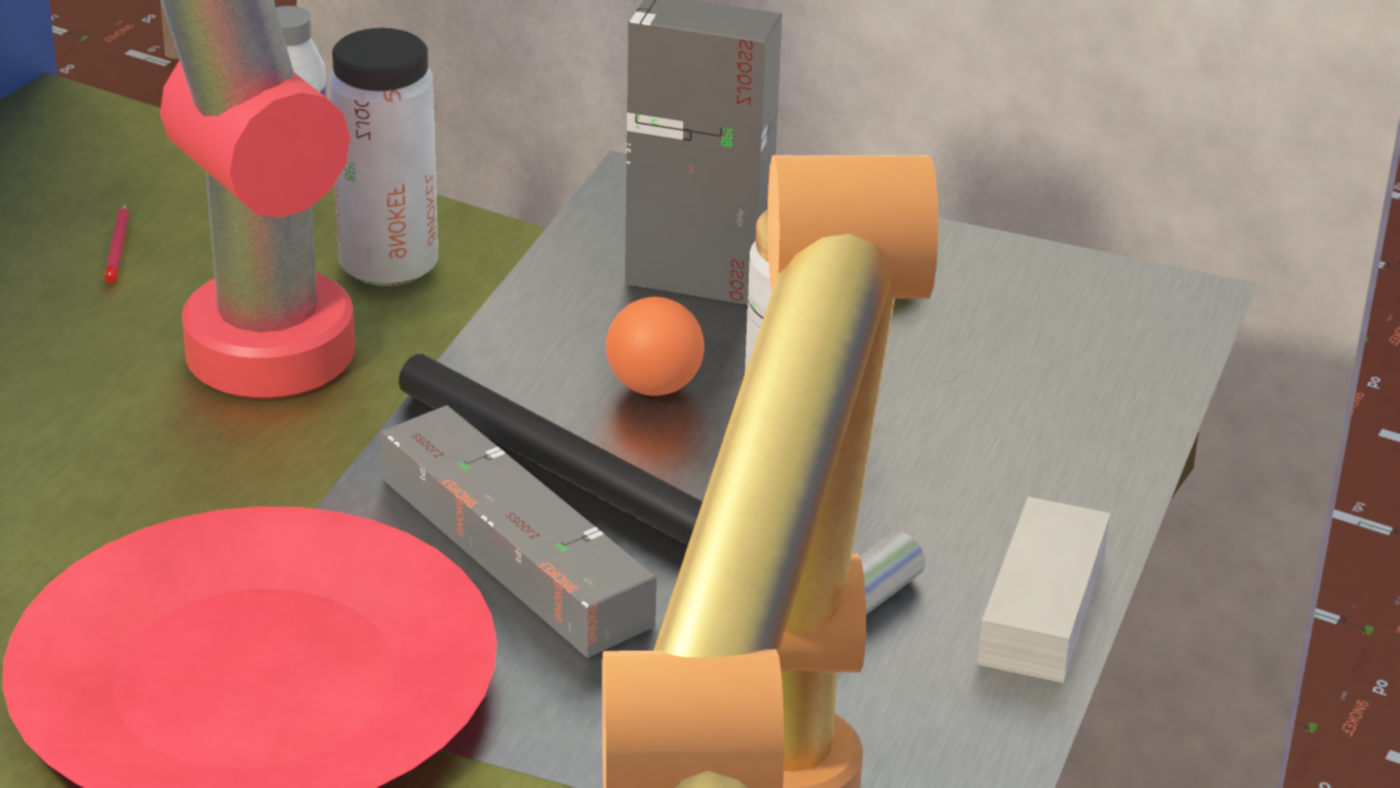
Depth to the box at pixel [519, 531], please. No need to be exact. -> 5 ft
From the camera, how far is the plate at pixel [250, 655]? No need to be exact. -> 5 ft
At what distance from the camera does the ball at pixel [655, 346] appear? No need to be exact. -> 5 ft
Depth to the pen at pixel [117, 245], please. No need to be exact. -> 6 ft
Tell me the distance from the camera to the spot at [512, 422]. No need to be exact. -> 5 ft
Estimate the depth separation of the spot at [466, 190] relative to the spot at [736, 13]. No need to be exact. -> 2 ft
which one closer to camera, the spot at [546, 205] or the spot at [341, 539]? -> the spot at [341, 539]
